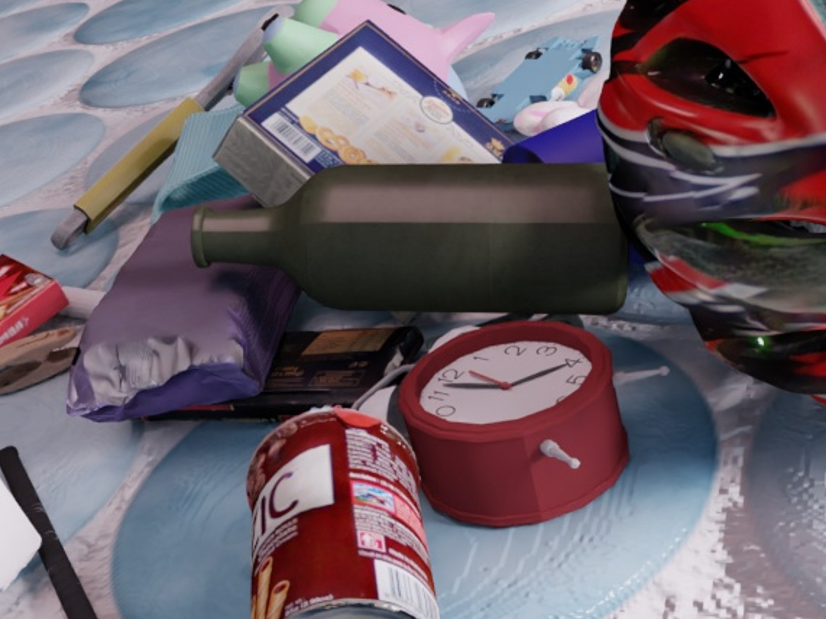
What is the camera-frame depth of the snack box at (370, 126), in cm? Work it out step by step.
Edge pixels: (214, 157), (504, 157)
True size parallel to the image plane: about 16.5 cm
Size in the image = 504 - 214 = 290 px
Focal length: about 1330 px
Distance = focal length * true size / size in the image = 1330 * 16.5 / 290 = 75.7 cm
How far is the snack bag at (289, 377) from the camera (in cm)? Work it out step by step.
Edge pixels: (148, 418), (410, 362)
True size parallel to the image plane: about 14.1 cm
Size in the image = sqrt((410 - 148)^2 + (418 - 362)^2) = 268 px
Distance = focal length * true size / size in the image = 1330 * 14.1 / 268 = 70.0 cm
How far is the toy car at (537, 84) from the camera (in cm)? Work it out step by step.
Edge pixels: (477, 107), (598, 41)
True size parallel to the image plane: about 9.6 cm
Size in the image = sqrt((598 - 477)^2 + (107 - 41)^2) = 138 px
Distance = focal length * true size / size in the image = 1330 * 9.6 / 138 = 92.5 cm
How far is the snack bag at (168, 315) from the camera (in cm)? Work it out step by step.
Edge pixels: (194, 209), (66, 402)
True size parallel to the image plane: about 12.6 cm
Size in the image = sqrt((194 - 66)^2 + (402 - 209)^2) = 232 px
Distance = focal length * true size / size in the image = 1330 * 12.6 / 232 = 72.2 cm
